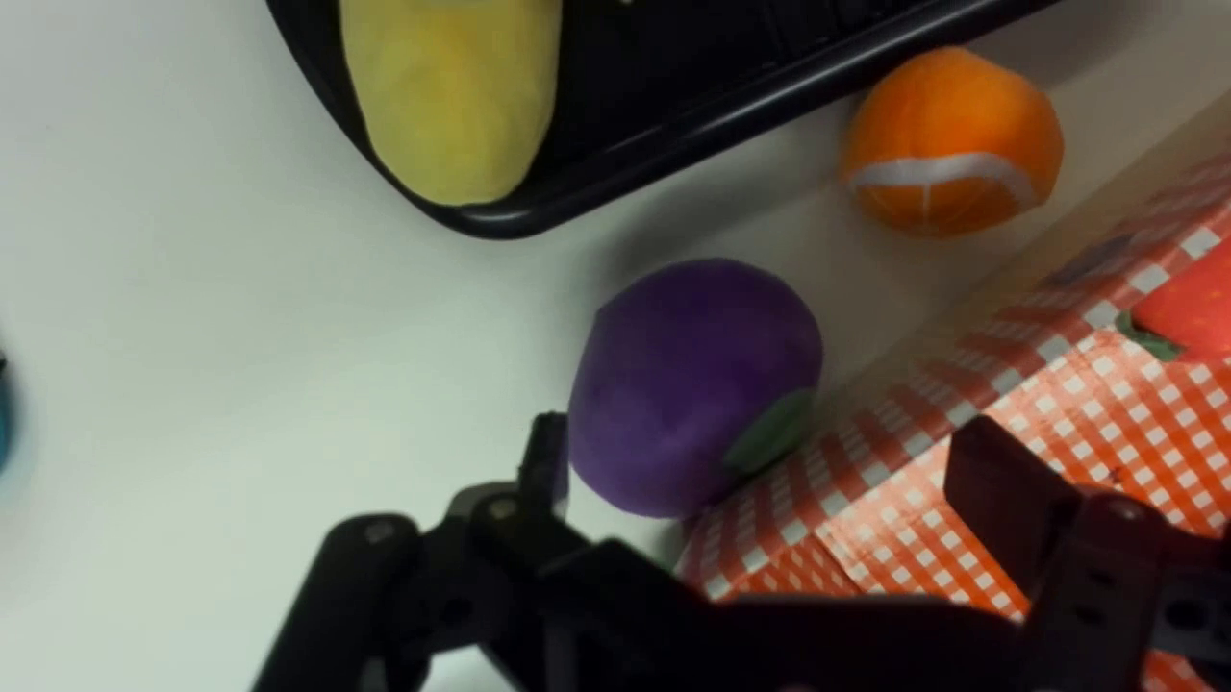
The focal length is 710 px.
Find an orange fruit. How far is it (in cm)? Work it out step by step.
Position in the image: (952, 143)
Opposite edges: (909, 61), (988, 227)
Apparent size = √((988 - 909)² + (227 - 61)²) = 184 px
Real size ≈ 4.9 cm
Distance from the camera = focal length · real size / apparent size = 710 · 4.9 / 184 = 18.9 cm
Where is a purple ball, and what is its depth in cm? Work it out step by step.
Position in the image: (688, 385)
Opposite edges: (659, 518), (730, 259)
Apparent size = √((730 - 659)² + (518 - 259)²) = 269 px
Real size ≈ 7.7 cm
Distance from the camera = focal length · real size / apparent size = 710 · 7.7 / 269 = 20.3 cm
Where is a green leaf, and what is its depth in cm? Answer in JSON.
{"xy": [1156, 340], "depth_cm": 20.2}
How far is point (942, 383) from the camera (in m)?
0.169
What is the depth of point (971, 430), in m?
0.150
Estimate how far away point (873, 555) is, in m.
0.251
